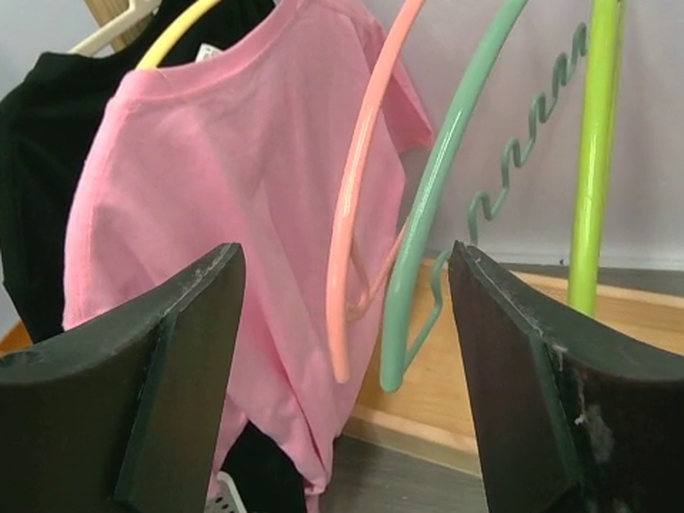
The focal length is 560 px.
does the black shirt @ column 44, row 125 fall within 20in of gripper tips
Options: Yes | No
Yes
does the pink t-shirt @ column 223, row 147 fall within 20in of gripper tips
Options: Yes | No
Yes
